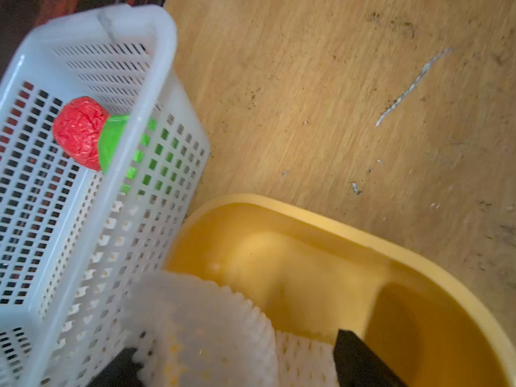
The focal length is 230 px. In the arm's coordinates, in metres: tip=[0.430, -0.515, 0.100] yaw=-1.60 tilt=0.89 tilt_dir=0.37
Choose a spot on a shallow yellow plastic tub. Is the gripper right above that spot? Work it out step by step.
Shallow yellow plastic tub: at (324, 276)
Where the gripper would land: (287, 325)
Error right in the picture ≈ 0.026 m
Error up in the picture ≈ 0.028 m
Picture right, in the arm's axes = (cos(yaw), sin(yaw)) = (cos(-1.60), sin(-1.60)) = (-0.029, -1.000)
Picture up, in the arm's axes = (-sin(yaw), cos(yaw)) = (1.000, -0.029)
Move = error right * picture right + error up * picture up = 0.026 * (-0.029, -1.000) + 0.028 * (1.000, -0.029) = (0.027, -0.027) m
Goal = tip + move = (0.430, -0.515) + (0.027, -0.027) = (0.457, -0.542) m
Length of the move = sqrt(0.027^2 + (-0.027)^2) = 0.038 m
Lined up (within 0.02 m)? 0.038 >= 0.02, so no
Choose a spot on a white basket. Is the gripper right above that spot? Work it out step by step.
White basket: at (41, 242)
Where the gripper would land: (287, 325)
Error right in the picture ≈ -0.298 m
Error up in the picture ≈ 0.077 m
Picture right, in the arm's axes = (cos(yaw), sin(yaw)) = (cos(-1.60), sin(-1.60)) = (-0.029, -1.000)
Picture up, in the arm's axes = (-sin(yaw), cos(yaw)) = (1.000, -0.029)
Move = error right * picture right + error up * picture up = -0.298 * (-0.029, -1.000) + 0.077 * (1.000, -0.029) = (0.086, 0.296) m
Goal = tip + move = (0.430, -0.515) + (0.086, 0.296) = (0.516, -0.219) m
Length of the move = sqrt(0.086^2 + 0.296^2) = 0.308 m
Lined up (within 0.02 m)? 0.308 >= 0.02, so no
